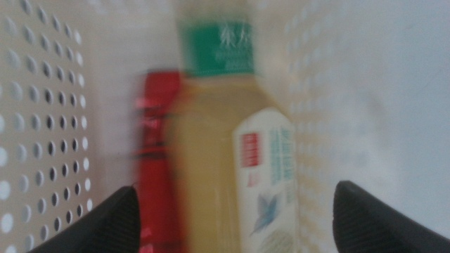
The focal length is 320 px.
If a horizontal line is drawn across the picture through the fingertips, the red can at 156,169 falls above it.
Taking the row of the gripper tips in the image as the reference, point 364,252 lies below it.
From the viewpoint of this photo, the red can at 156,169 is 9 inches away.
